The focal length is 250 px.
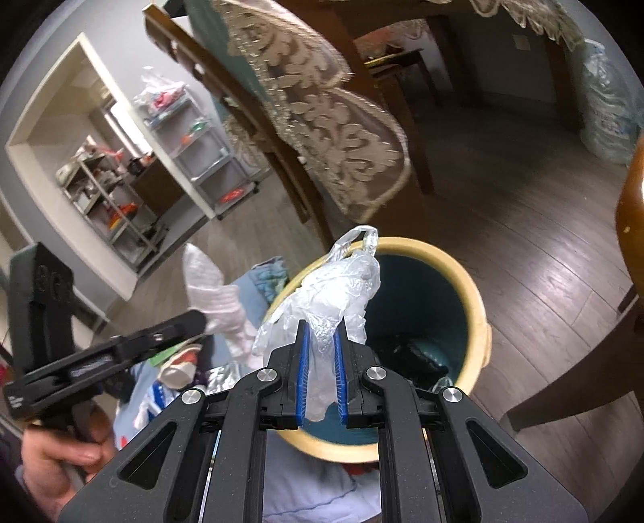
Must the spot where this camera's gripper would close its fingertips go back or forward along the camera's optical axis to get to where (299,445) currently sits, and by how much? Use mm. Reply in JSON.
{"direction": "forward", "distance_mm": 54}

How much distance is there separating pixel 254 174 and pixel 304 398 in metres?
1.757

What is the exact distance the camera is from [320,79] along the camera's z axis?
0.606ft

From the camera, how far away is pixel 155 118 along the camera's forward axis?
3.443ft

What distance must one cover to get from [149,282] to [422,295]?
200.2 cm

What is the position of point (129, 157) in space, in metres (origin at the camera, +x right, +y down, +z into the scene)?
(-2.941, -1.645, 2.628)

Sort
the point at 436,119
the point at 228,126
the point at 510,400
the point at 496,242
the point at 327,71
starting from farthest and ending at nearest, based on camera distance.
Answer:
the point at 436,119 → the point at 228,126 → the point at 496,242 → the point at 510,400 → the point at 327,71

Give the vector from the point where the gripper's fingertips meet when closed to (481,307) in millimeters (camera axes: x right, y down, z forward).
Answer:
(143, 1, 60)

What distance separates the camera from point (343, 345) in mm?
95

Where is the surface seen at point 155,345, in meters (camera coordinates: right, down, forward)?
(-0.106, 0.051, 0.126)

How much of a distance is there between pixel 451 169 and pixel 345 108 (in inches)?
29.23

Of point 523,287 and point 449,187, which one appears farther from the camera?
point 449,187

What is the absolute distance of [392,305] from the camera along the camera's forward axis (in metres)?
0.376

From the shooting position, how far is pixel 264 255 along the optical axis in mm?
975

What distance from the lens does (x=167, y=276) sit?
4.781 feet

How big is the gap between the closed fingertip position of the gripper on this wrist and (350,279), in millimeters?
33

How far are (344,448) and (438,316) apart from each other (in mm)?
226

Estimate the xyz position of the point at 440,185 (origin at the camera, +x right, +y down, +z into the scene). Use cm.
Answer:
(39.9, -27.3, 74.2)

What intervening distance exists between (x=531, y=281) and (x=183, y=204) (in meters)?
3.511

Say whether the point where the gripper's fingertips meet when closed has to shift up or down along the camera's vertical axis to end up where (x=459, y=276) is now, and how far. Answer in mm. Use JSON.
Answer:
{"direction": "up", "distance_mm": 26}

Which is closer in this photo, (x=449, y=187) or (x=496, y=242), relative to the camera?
(x=496, y=242)

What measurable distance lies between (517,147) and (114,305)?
303.8cm

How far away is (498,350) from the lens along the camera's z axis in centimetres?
36.5

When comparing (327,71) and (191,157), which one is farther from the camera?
(191,157)

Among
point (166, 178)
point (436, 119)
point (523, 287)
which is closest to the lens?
point (523, 287)

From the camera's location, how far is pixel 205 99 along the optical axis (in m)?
1.163

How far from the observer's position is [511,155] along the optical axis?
0.656m
